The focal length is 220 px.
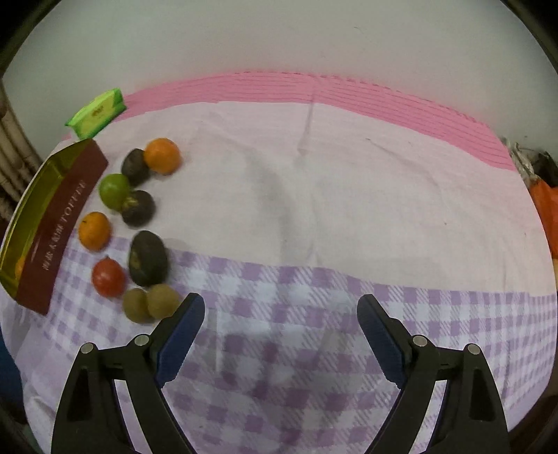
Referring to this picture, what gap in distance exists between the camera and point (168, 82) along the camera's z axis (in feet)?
1.182

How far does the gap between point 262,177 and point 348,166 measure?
3.39 inches

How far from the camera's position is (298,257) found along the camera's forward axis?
0.481 ft

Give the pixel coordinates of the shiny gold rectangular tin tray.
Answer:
(33, 206)

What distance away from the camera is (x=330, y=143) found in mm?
216

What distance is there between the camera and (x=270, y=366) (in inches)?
4.60

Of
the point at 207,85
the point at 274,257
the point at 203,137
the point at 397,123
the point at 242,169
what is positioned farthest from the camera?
the point at 207,85

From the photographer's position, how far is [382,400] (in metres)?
0.100

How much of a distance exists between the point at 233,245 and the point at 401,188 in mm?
169

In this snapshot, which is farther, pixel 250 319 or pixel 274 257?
pixel 274 257

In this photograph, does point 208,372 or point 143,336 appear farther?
point 208,372

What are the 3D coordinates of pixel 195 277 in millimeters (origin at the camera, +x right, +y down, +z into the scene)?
(-62, 30, 146)

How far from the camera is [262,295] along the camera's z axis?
0.141 metres

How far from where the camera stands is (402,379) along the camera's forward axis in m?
0.055

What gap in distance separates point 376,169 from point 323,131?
0.079 meters

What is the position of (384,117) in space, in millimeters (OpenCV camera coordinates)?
(158, -181, 263)

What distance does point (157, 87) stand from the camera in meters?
0.363

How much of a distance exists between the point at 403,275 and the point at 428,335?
5.3cm
